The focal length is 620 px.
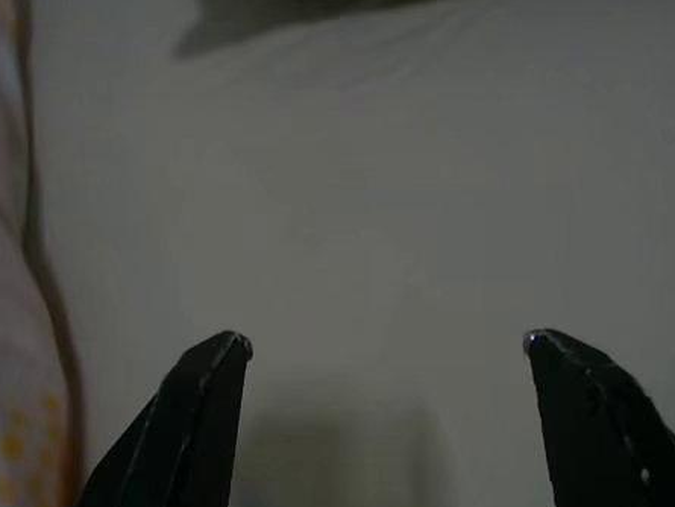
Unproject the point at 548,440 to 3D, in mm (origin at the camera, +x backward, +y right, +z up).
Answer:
(-103, 36, -32)

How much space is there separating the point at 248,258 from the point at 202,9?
0.172 m

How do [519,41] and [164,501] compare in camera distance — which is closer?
[164,501]

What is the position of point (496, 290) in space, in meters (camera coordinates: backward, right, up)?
(-0.278, 0.072, -0.017)

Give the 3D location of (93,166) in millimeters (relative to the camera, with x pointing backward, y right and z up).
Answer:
(-353, -137, 49)

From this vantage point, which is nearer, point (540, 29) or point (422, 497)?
point (422, 497)

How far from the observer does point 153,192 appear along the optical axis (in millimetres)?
338

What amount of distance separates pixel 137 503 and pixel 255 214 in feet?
0.838

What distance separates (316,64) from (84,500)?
31.1cm

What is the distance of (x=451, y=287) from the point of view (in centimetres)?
28.2

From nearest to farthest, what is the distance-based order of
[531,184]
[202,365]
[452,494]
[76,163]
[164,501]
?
[164,501]
[202,365]
[452,494]
[531,184]
[76,163]

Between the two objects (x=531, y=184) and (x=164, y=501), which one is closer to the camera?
(x=164, y=501)

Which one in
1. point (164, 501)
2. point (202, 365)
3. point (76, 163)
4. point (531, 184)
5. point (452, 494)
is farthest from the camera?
point (76, 163)

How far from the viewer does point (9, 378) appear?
260mm

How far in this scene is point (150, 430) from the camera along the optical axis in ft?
0.257

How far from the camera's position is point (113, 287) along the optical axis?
0.320 m

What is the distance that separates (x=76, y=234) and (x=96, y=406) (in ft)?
0.315

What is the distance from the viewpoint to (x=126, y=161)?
1.147 feet

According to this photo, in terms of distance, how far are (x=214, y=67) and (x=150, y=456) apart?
1.055 feet

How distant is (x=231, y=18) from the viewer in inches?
14.84

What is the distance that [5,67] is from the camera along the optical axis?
35.3 cm

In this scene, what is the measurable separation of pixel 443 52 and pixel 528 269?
133 millimetres

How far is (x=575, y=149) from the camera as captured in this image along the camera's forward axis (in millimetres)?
301
